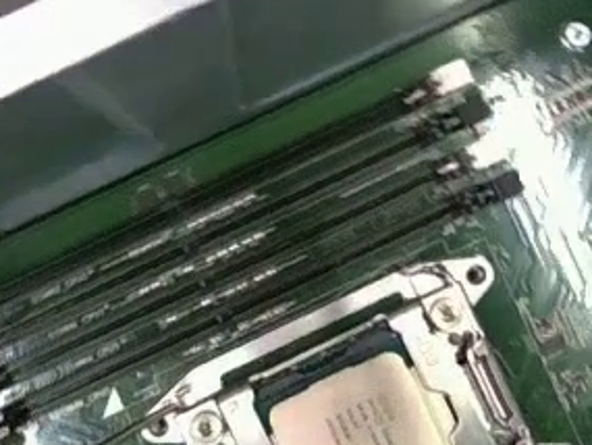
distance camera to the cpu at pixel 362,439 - 21 centimetres
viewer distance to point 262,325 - 22 centimetres
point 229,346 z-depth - 22 centimetres
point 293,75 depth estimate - 20 centimetres
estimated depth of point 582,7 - 23 centimetres
